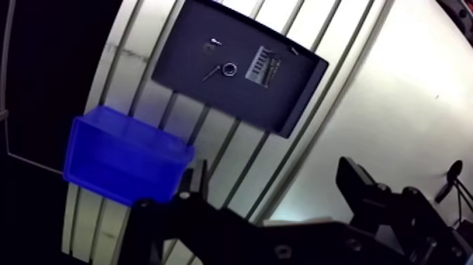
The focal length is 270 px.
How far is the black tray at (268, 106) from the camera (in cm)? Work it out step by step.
Physical size ≈ 21.0 cm
Edge pixels: (170, 34), (309, 99)
Size in pixels = sqrt((309 - 170)^2 + (99 - 34)^2) = 153 px
Depth = focal length * physical size / size in pixels = 270 * 21.0 / 153 = 37.1 cm
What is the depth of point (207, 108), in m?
0.39
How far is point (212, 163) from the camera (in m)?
0.43
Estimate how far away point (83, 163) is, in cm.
37.9
